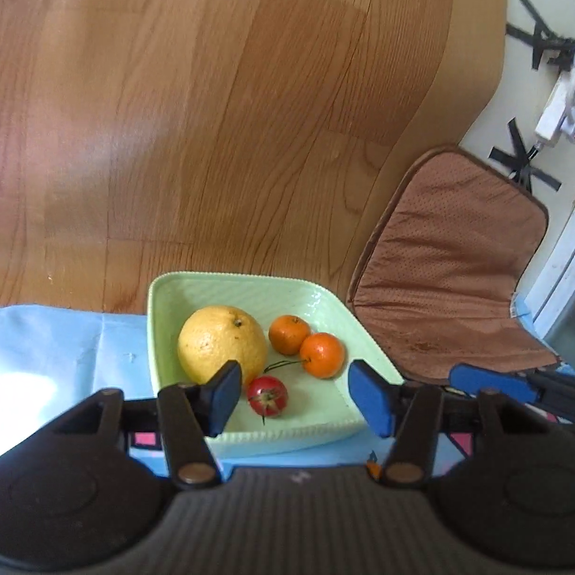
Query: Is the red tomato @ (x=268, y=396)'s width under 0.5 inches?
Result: Nope
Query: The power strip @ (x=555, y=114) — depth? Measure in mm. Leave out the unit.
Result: 347
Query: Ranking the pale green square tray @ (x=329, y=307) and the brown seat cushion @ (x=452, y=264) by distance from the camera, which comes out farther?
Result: brown seat cushion
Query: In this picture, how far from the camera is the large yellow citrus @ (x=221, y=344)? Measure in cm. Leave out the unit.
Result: 22.8
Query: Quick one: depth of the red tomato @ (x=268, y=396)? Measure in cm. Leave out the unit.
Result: 24.0
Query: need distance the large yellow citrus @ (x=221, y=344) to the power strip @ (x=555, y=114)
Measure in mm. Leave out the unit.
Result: 507
